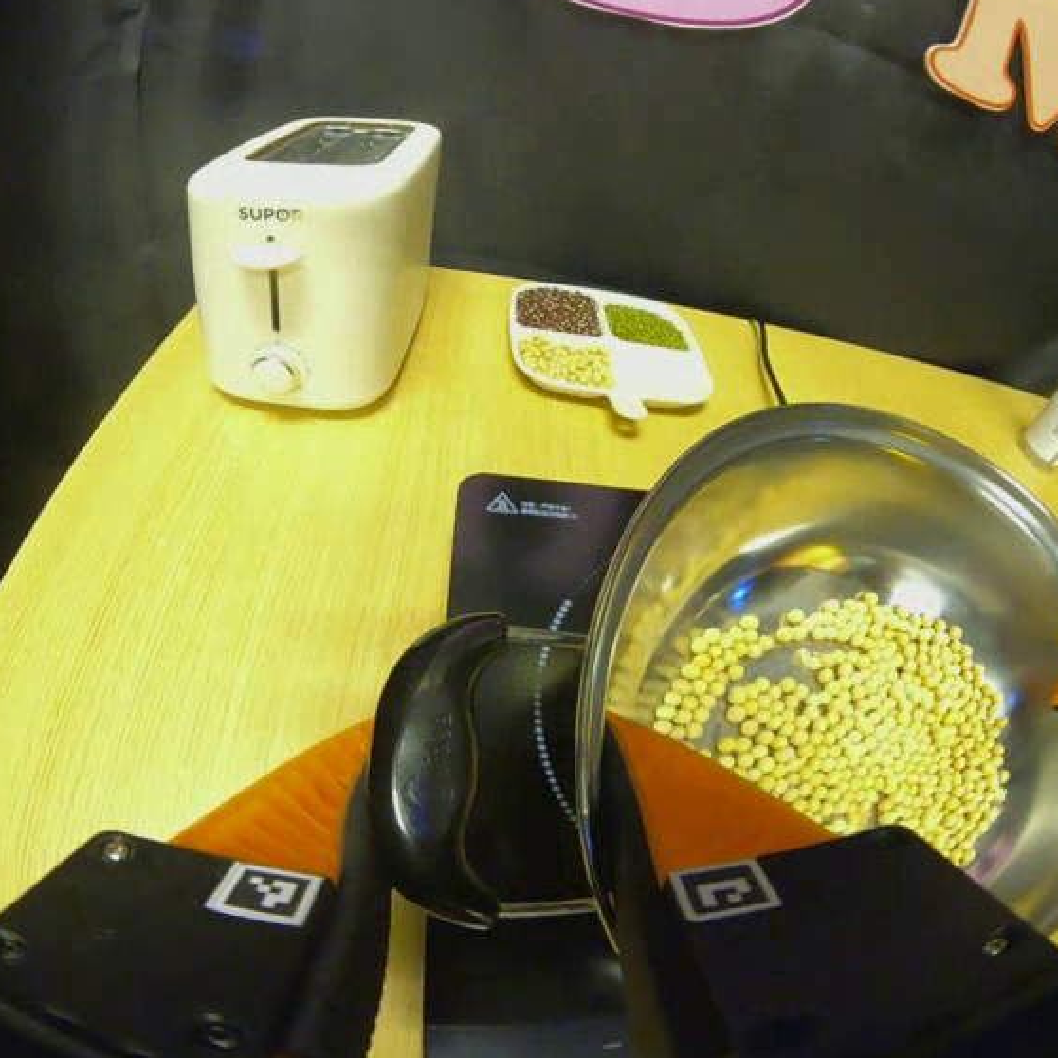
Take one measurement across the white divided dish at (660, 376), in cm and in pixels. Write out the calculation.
Actual span: about 15.1 cm
Edge pixels: (508, 330), (710, 375)
Span in pixels = sqrt((710 - 508)^2 + (375 - 330)^2) = 207 px
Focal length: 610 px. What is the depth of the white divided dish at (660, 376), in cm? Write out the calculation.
Depth = focal length * actual span / span in pixels = 610 * 15.1 / 207 = 44.5 cm
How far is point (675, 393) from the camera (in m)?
0.397
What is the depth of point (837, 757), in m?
0.175
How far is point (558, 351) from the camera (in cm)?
40.6
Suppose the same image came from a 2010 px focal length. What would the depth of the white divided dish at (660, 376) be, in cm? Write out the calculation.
Depth = focal length * actual span / span in pixels = 2010 * 15.1 / 207 = 146.6 cm
